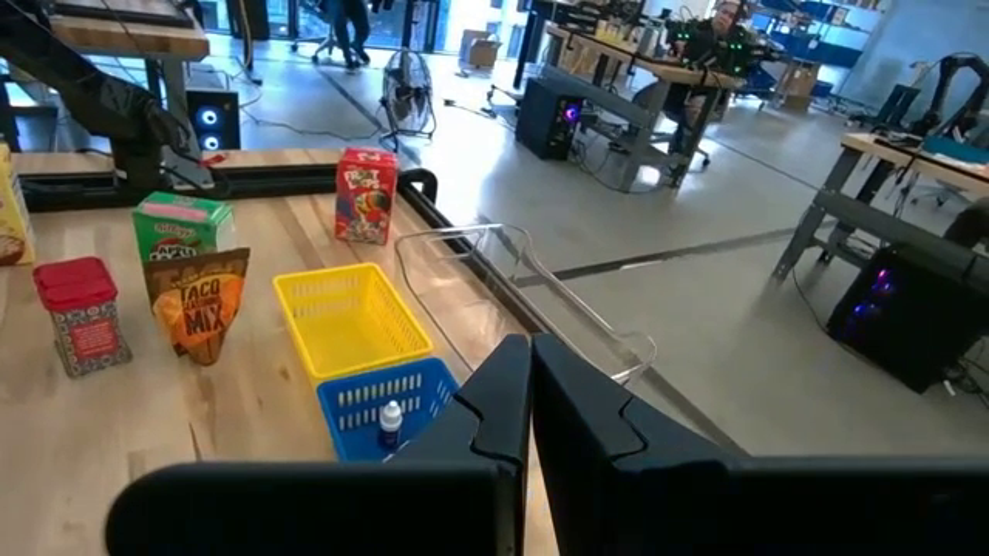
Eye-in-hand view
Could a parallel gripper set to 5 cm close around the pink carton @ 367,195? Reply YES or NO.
NO

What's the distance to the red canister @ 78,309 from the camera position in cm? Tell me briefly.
It's roughly 40.0 cm from the lens.

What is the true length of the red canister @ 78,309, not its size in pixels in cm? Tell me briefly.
close to 9.6 cm

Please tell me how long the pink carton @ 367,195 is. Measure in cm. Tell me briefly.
It's 12.7 cm long.

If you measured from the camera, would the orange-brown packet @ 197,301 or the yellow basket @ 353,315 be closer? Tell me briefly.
Looks like the orange-brown packet.

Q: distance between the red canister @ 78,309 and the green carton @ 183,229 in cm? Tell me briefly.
My estimate is 10.3 cm.

